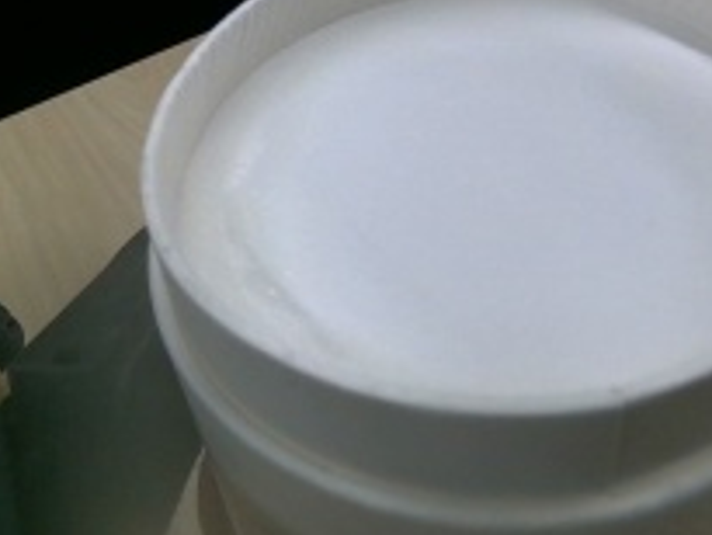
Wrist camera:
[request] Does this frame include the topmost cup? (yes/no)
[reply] yes
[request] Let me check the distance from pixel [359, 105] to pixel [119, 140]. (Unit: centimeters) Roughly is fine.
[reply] 44
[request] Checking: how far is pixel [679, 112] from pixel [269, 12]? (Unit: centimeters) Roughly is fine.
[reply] 5
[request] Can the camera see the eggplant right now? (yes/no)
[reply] no
